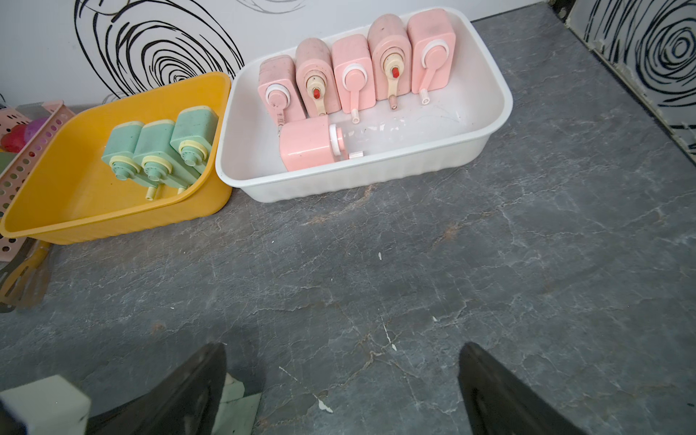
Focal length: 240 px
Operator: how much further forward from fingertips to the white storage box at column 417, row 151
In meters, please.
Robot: Around 0.194 meters
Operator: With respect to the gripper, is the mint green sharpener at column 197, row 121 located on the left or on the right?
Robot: Left
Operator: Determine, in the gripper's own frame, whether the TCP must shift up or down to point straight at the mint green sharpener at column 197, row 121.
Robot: Up
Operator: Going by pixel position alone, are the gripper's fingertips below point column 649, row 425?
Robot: No
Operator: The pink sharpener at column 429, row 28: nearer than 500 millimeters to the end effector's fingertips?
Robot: Yes
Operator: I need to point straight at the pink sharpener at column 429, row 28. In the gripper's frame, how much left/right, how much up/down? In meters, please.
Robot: Right by 0.114 meters and up by 0.152 meters
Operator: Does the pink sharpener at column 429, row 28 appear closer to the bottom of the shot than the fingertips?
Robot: No
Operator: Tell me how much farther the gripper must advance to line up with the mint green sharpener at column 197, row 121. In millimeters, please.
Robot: Around 302 millimeters
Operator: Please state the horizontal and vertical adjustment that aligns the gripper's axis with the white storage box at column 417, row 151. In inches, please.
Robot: Right by 3.1 inches and up by 1.2 inches
